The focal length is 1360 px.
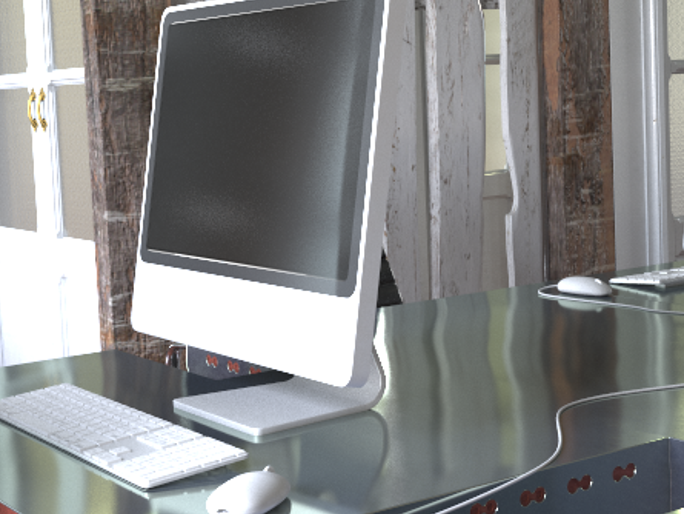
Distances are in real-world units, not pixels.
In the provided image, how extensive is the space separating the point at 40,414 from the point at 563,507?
606 millimetres

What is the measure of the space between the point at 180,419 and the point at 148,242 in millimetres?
268

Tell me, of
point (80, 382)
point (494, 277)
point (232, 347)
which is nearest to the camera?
point (232, 347)

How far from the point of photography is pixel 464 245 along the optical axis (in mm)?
3385

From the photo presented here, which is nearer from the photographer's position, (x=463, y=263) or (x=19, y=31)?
(x=463, y=263)

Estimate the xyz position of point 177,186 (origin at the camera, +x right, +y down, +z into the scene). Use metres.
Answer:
(-0.20, -0.09, 1.67)

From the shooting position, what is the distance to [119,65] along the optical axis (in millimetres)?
2751

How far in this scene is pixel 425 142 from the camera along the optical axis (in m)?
5.26

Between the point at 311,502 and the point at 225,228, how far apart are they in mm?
434

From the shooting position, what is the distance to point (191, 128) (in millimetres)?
1656

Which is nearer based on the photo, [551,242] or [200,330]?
[200,330]

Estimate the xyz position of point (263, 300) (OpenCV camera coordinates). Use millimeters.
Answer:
(-87, 48, 1498)

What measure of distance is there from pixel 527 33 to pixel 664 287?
4.02ft

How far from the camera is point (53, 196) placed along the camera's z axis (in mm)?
3653

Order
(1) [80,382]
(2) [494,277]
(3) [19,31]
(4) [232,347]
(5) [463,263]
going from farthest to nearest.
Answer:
(2) [494,277], (3) [19,31], (5) [463,263], (1) [80,382], (4) [232,347]

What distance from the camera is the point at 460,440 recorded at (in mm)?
1435

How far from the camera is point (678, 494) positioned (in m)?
1.42

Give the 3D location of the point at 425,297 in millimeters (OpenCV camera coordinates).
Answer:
(316, 155, 5281)

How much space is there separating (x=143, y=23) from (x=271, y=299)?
1434mm

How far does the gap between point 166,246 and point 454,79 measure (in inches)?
69.3

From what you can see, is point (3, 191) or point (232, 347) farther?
point (3, 191)

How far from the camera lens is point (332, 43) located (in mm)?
1424

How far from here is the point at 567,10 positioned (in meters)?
3.47
